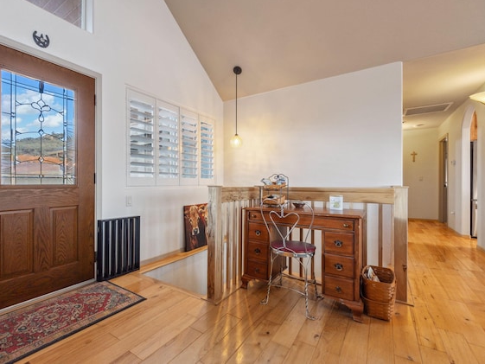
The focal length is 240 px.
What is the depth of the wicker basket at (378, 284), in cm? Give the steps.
Opposite edges: (378, 266), (378, 301)
Physical span ≈ 30.3 cm
Span in the image = 301 − 266 = 35 px
Depth = focal length × physical span ÷ span in the image = 240 × 30.3 ÷ 35 = 207.8 cm
